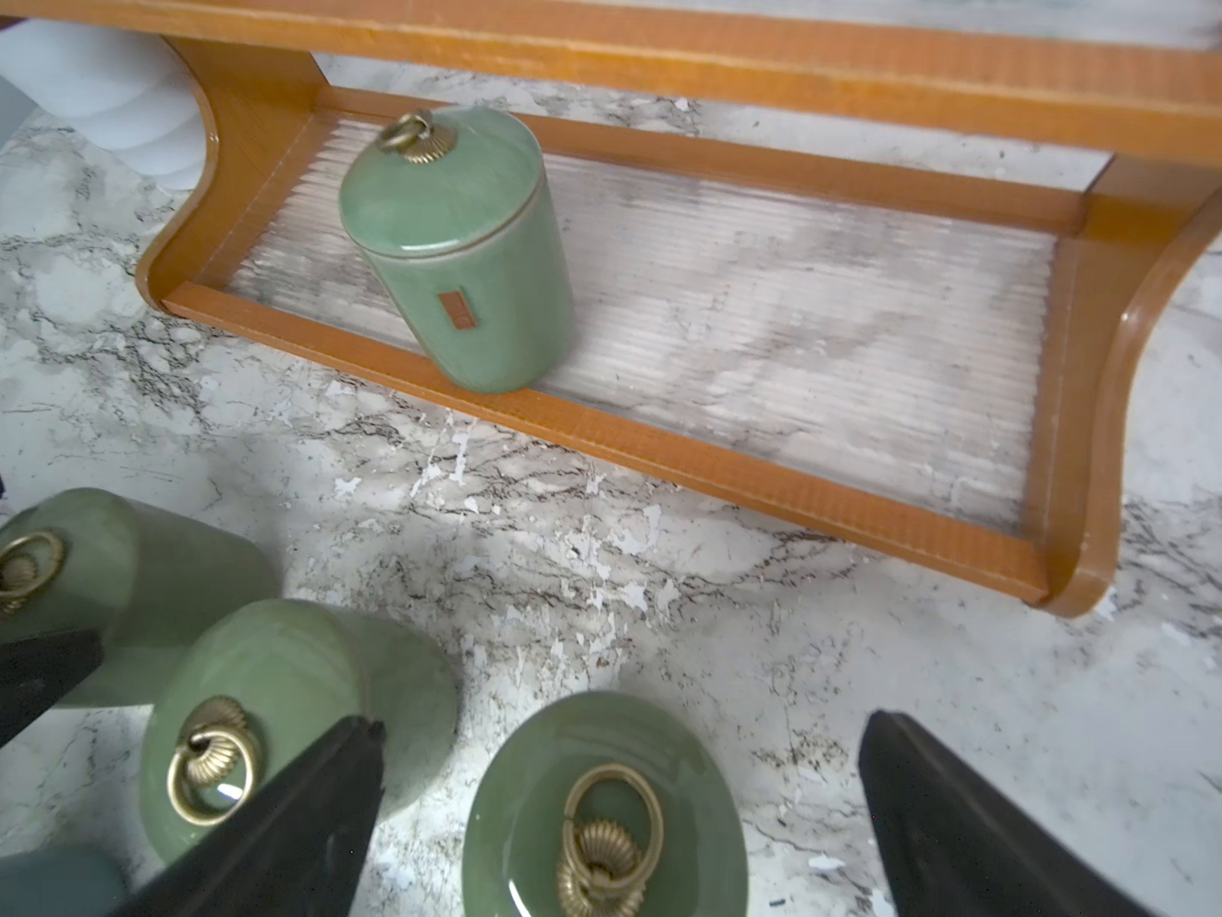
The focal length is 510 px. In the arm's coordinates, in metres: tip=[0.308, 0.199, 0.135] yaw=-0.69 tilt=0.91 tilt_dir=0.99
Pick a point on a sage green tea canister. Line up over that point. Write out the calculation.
Sage green tea canister: pixel (296, 664)
Where the gripper would land: (654, 741)
Error right in the image: about -0.108 m
Error up in the image: about 0.018 m
Image right, in the arm's axes = (cos(yaw), sin(yaw)) = (cos(-0.69), sin(-0.69)) = (0.771, -0.637)
Image up, in the arm's axes = (-sin(yaw), cos(yaw)) = (0.637, 0.771)
Move = error right * image right + error up * image up = -0.108 * (0.771, -0.637) + 0.018 * (0.637, 0.771) = (-0.072, 0.083) m
New position = tip + move = (0.308, 0.199) + (-0.072, 0.083) = (0.236, 0.282) m
Distance to move = sqrt((-0.072)^2 + 0.083^2) = 0.110 m
Lined up to begin with (within 0.02 m)? 0.110 >= 0.02, so no
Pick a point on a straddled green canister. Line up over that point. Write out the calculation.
Straddled green canister: pixel (444, 189)
Where the gripper would land: (654, 741)
Error right in the image: about -0.066 m
Error up in the image: about 0.161 m
Image right, in the arm's axes = (cos(yaw), sin(yaw)) = (cos(-0.69), sin(-0.69)) = (0.771, -0.637)
Image up, in the arm's axes = (-sin(yaw), cos(yaw)) = (0.637, 0.771)
Move = error right * image right + error up * image up = -0.066 * (0.771, -0.637) + 0.161 * (0.637, 0.771) = (0.052, 0.166) m
New position = tip + move = (0.308, 0.199) + (0.052, 0.166) = (0.360, 0.365) m
Distance to move = sqrt(0.052^2 + 0.166^2) = 0.174 m
Lined up to begin with (within 0.02 m)? 0.174 >= 0.02, so no
